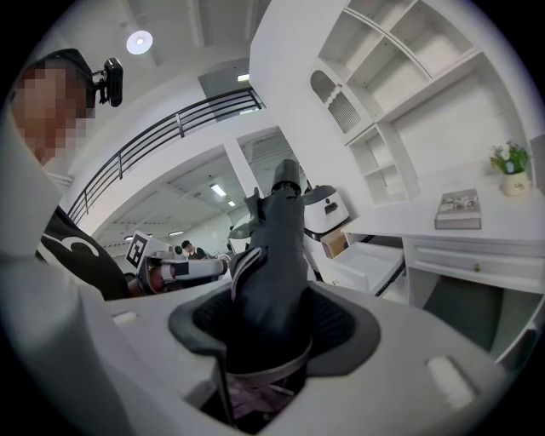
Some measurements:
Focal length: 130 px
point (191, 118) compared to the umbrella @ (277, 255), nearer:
The umbrella @ (277, 255).
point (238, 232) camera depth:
3.4 feet.
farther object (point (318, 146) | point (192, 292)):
Point (318, 146).
